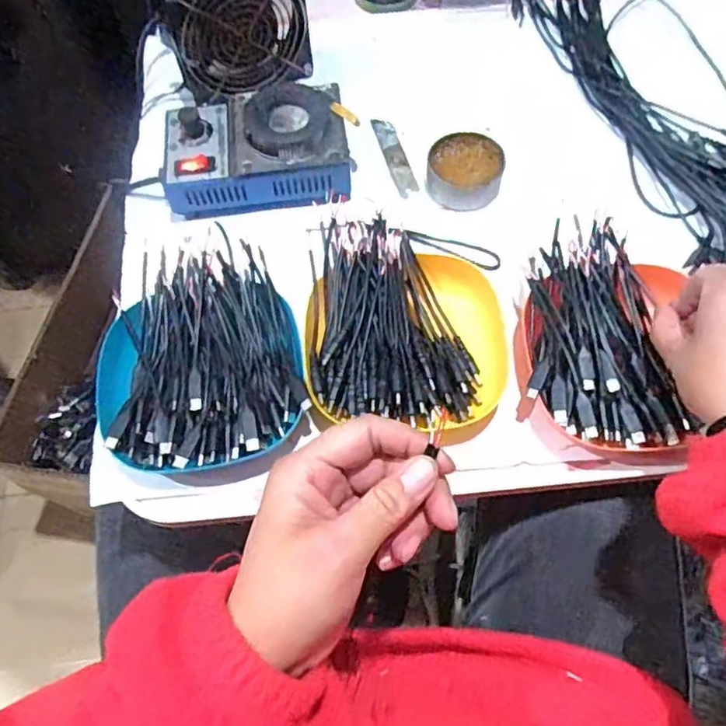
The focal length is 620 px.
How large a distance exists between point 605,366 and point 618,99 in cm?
29.1

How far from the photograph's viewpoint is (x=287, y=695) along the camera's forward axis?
255mm

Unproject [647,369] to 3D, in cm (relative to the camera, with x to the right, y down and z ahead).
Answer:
(18.7, 0.4, 40.4)

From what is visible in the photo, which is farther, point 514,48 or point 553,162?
point 514,48

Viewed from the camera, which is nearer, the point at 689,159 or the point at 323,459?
the point at 323,459

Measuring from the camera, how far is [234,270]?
17.49 inches

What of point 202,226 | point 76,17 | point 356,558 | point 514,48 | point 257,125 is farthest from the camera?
point 76,17

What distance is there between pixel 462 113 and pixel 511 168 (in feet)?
0.247

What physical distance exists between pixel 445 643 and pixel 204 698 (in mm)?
214

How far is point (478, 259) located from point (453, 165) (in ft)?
0.300

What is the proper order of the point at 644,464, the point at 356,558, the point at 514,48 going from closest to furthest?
the point at 356,558
the point at 644,464
the point at 514,48

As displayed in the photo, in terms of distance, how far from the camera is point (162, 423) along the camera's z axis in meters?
0.401

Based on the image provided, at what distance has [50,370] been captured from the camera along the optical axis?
2.533ft

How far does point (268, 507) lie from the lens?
0.274 m

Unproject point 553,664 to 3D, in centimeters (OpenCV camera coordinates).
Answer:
(12.6, 19.9, 40.7)

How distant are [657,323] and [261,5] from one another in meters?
0.416

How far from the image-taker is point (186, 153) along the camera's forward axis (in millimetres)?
497

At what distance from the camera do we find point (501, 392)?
43.0 centimetres

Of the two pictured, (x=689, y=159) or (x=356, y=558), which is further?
(x=689, y=159)

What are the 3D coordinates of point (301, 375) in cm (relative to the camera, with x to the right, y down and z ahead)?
(-4.1, 0.9, 41.2)

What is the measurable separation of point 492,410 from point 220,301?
0.207 meters

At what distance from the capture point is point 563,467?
1.344ft

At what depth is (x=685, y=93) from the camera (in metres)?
0.548
